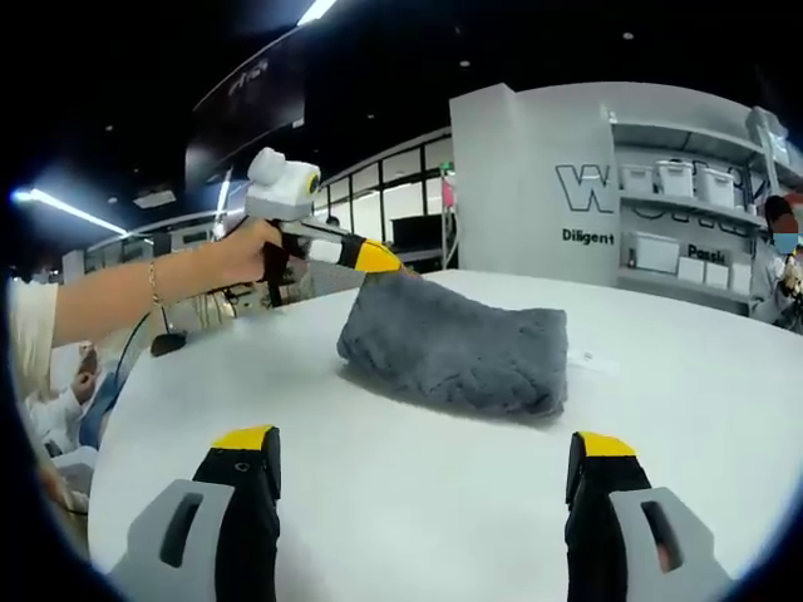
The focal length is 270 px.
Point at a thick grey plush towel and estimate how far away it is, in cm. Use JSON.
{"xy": [442, 348], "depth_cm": 26.7}
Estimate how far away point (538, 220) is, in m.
2.292
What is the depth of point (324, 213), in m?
5.679
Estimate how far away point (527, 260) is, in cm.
247.5
